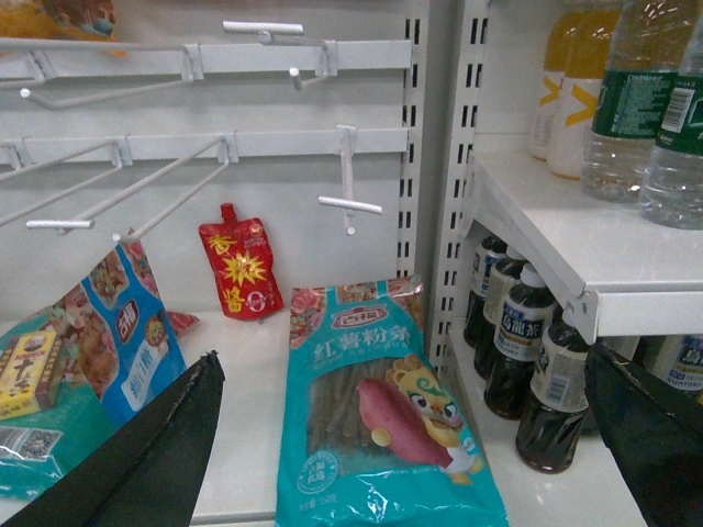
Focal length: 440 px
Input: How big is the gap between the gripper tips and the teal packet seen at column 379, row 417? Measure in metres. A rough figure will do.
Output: 0.36 m.
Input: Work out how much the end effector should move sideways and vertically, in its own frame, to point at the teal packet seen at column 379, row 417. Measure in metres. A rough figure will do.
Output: Right by 0.01 m; down by 0.28 m.
